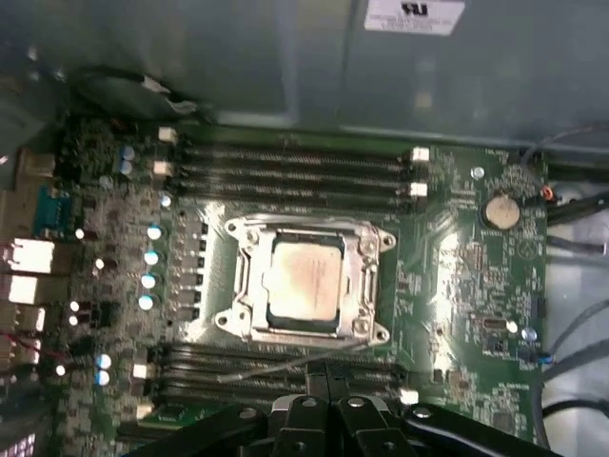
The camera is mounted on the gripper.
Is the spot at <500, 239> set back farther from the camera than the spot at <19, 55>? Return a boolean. true
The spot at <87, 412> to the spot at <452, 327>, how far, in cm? 22.6cm
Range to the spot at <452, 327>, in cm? 22.6cm
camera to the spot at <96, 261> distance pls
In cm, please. 22.2cm
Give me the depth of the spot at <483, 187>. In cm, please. 23.3cm
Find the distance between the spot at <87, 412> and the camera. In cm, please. 22.5cm
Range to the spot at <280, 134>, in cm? 23.7cm
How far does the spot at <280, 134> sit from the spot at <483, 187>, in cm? 13.1cm
